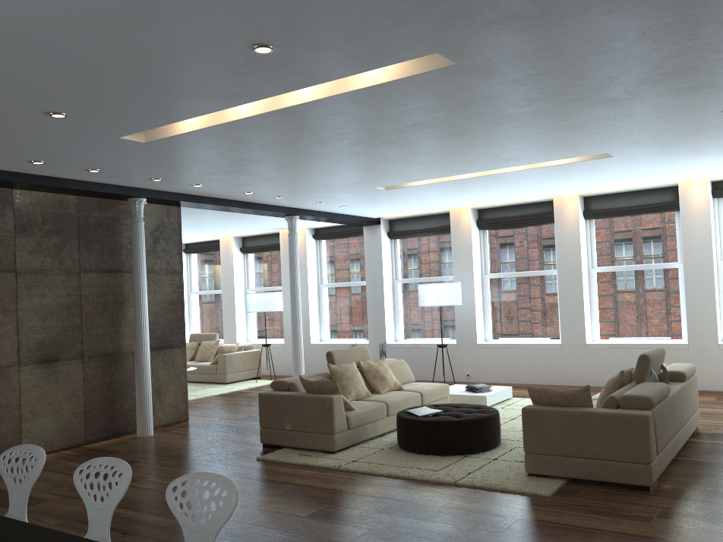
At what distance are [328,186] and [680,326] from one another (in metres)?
5.69

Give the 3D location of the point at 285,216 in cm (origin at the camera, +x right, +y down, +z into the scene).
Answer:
(-120, -86, 1070)

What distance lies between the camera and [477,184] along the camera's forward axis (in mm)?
9036

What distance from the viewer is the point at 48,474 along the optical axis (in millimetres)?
6490

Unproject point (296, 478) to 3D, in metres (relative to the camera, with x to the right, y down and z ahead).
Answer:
(-0.57, 1.83, 5.91)

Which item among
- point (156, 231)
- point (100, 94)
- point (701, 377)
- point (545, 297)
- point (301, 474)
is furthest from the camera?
point (545, 297)

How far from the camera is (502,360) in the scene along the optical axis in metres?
11.2

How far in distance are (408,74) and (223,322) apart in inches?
442

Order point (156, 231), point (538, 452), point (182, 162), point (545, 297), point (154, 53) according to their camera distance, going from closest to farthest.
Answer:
point (154, 53), point (538, 452), point (182, 162), point (156, 231), point (545, 297)

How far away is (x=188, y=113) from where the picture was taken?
5.04 meters

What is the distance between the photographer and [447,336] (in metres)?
12.1

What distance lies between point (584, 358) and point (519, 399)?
170 centimetres

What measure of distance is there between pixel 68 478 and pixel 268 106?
3962 millimetres

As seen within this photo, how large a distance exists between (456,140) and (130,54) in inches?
131

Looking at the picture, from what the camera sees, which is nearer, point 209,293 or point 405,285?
point 405,285

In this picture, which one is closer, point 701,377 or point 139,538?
point 139,538

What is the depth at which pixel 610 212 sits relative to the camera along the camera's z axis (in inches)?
411

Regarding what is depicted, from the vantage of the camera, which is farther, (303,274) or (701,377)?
(303,274)

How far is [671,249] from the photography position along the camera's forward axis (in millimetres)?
10091

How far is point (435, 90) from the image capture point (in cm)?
474

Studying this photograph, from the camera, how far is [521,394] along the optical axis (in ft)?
32.9

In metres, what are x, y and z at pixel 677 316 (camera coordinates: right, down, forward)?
(4.72, 0.68, 10.01)

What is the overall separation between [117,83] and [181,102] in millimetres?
553
